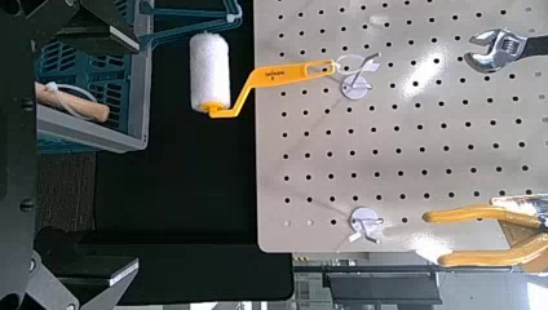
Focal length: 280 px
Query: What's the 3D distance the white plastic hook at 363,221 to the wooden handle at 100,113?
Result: about 32.6 cm
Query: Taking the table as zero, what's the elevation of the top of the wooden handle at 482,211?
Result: about 11.8 cm
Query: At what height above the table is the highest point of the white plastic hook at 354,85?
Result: about 9.4 cm
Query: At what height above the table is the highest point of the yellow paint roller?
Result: about 12.3 cm
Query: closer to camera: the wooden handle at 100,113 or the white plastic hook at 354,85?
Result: the wooden handle
